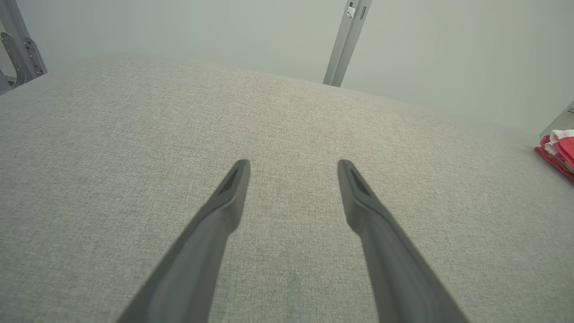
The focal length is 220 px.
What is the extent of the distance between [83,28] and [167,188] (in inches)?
32.63

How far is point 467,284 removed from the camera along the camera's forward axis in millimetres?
174

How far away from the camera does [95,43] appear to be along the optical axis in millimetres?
672

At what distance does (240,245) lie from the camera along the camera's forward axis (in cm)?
16.2

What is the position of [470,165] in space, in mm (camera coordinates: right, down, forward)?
(253, 19, 299)

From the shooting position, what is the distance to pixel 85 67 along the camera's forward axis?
0.325 meters

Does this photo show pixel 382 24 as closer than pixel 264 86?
No

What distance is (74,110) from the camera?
0.767ft

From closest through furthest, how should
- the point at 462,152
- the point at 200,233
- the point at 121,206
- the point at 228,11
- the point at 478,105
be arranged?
the point at 200,233
the point at 121,206
the point at 462,152
the point at 228,11
the point at 478,105

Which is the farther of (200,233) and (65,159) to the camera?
(65,159)

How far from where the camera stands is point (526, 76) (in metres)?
0.741

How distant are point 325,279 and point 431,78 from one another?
0.845 meters

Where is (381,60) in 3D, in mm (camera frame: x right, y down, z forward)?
(309, -309, 728)

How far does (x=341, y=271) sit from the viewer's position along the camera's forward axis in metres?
0.164

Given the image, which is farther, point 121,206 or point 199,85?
point 199,85

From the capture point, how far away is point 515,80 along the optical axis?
2.473 ft

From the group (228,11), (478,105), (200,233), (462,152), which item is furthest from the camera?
(478,105)

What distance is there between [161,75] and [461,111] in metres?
1.001

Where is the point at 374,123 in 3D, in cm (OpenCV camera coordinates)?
(13.1, -4.5, 33.4)

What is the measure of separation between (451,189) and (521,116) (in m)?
0.965

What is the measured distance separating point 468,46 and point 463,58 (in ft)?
0.131

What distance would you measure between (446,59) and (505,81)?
261mm

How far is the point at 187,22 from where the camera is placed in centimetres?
64.3
